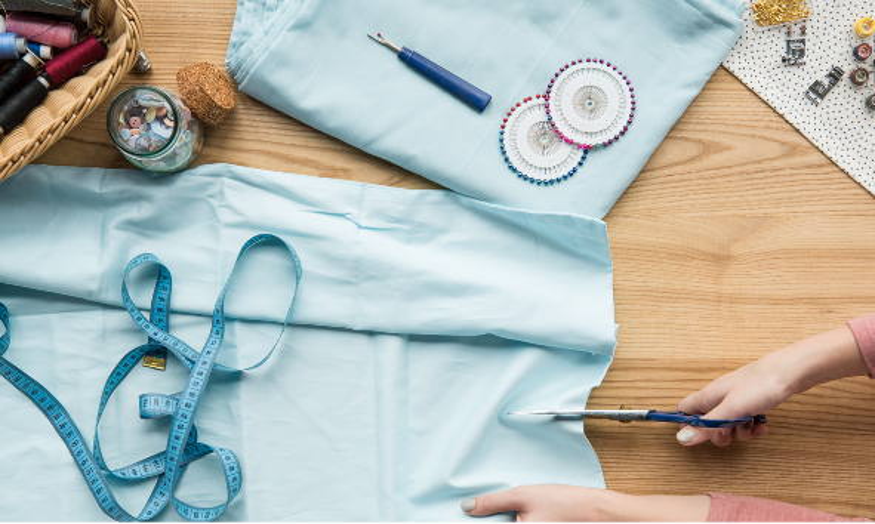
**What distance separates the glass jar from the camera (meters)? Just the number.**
0.582

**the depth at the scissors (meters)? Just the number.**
0.595

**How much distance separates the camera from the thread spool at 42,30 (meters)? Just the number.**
0.575

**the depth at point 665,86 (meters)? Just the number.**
0.631

